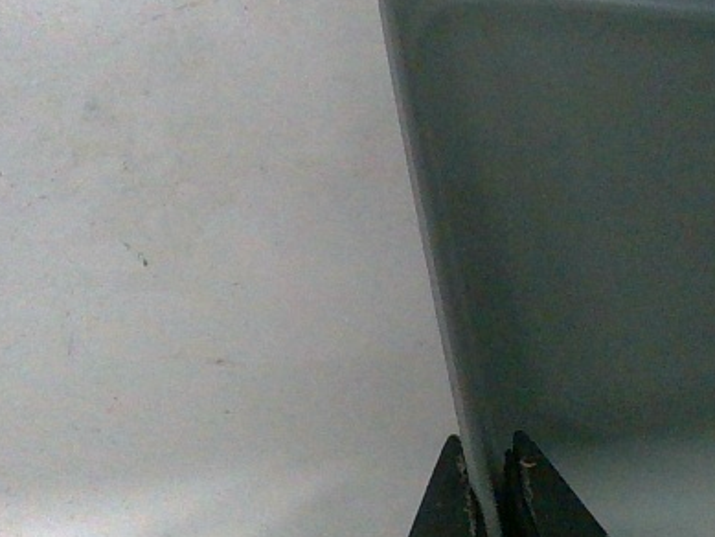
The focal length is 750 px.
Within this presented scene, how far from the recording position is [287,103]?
155mm

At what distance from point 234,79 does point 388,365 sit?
0.07 m

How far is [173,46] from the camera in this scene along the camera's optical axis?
0.530 feet

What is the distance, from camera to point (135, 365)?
0.12m

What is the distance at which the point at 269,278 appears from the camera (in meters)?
0.13

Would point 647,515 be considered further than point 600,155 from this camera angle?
No

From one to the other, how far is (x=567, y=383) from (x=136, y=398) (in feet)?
0.22

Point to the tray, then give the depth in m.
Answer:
[699,206], 0.143 m

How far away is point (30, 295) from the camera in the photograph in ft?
0.40

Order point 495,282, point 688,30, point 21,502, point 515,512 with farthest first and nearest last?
point 688,30 > point 495,282 > point 21,502 > point 515,512

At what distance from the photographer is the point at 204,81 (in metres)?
0.16

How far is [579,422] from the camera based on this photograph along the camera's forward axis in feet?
0.36

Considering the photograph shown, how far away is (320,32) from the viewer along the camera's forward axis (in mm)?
170

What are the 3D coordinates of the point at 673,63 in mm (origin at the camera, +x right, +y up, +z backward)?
(74, 48, -170)

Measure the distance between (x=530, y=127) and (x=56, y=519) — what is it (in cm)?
10.9

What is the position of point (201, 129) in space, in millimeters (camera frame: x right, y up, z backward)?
(-30, 27, -148)

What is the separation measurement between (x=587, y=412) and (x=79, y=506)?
0.245 feet

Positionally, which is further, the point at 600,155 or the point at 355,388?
the point at 600,155
